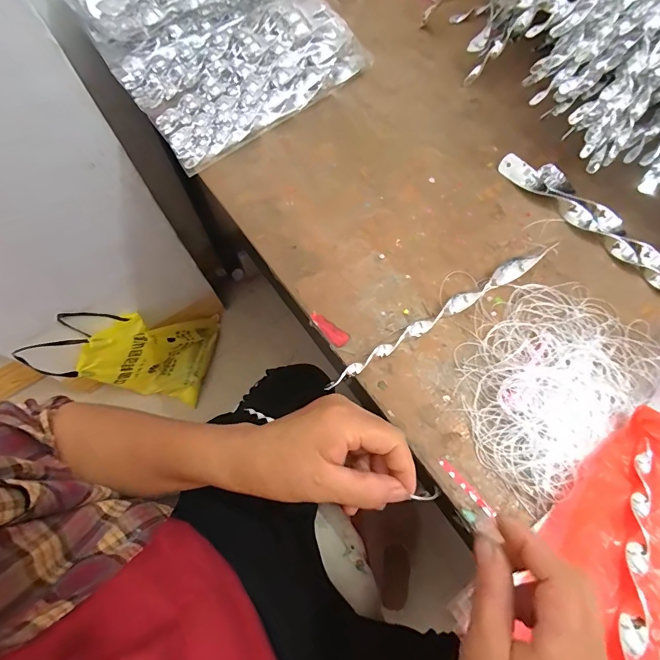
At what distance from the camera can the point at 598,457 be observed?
1.132 feet

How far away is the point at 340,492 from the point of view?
0.814 ft

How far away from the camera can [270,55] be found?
1.829 ft

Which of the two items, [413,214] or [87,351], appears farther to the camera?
[87,351]

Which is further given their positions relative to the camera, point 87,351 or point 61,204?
point 87,351

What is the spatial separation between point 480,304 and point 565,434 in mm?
146

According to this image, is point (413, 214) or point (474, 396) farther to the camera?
point (413, 214)

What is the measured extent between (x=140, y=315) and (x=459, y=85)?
83.1cm

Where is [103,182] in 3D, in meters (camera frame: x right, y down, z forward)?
(-0.404, -0.263, 0.706)

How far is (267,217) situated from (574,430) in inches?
15.29

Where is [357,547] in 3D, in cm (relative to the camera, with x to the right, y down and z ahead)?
(3.8, 29.5, 53.6)

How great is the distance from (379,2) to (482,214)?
0.461 m

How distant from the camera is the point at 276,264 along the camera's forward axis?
0.444 meters

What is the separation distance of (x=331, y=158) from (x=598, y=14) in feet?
0.981

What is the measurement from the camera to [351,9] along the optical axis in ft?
2.110

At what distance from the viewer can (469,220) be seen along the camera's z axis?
468mm

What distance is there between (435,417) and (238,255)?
98.3cm

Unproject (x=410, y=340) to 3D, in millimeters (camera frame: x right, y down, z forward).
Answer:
(83, 11, 405)

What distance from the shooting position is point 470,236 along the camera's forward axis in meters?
0.459

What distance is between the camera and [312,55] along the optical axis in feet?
1.781

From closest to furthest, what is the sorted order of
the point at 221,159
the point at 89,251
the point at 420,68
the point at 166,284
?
the point at 221,159 < the point at 420,68 < the point at 89,251 < the point at 166,284

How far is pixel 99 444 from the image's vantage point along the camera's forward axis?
29.9 cm

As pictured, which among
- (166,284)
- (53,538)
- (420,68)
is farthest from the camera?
(166,284)
